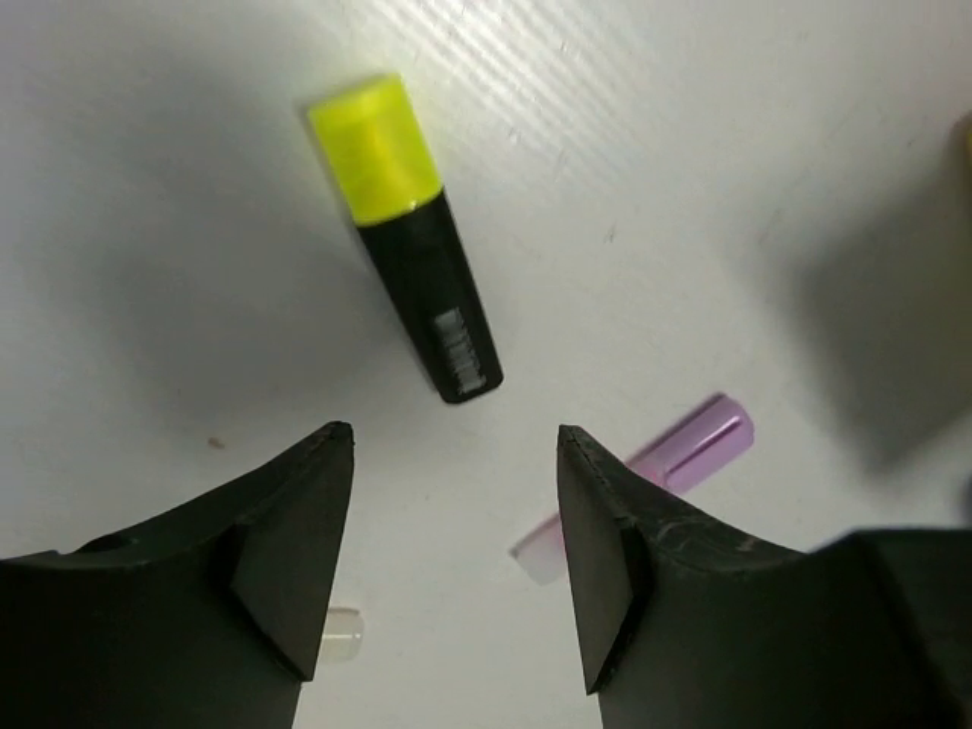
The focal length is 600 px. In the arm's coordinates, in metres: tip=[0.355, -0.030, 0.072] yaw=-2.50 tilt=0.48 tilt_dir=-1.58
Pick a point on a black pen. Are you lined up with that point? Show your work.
Black pen: pixel (403, 236)
Spot straight below the gripper: (411, 345)
Gap right in the picture ≈ -0.002 m
Gap up in the picture ≈ 0.038 m
Picture right, in the arm's axes = (cos(yaw), sin(yaw)) = (cos(-2.50), sin(-2.50)) = (-0.801, -0.598)
Picture up, in the arm's axes = (-sin(yaw), cos(yaw)) = (0.598, -0.801)
Move = gap right × picture right + gap up × picture up = -0.002 × (-0.801, -0.598) + 0.038 × (0.598, -0.801) = (0.024, -0.029) m
Target = tip + move = (0.355, -0.030) + (0.024, -0.029) = (0.379, -0.059) m
Length of the move = √(0.024² + (-0.029)²) = 0.038 m
Lined up (within 0.02 m)? 0.038 ≥ 0.02, so no
